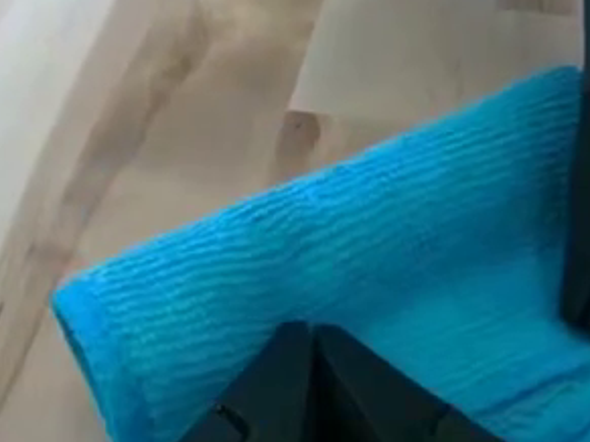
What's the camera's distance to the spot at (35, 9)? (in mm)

Its depth is about 170 millimetres.

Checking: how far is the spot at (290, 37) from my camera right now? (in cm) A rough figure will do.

Around 16 centimetres.

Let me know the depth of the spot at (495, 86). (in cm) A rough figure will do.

Roughly 14 centimetres.

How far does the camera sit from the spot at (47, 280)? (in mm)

Somewhere near 124 millimetres.

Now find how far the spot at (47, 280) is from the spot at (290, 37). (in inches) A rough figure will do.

~3 inches

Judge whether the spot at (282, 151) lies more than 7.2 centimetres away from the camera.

yes

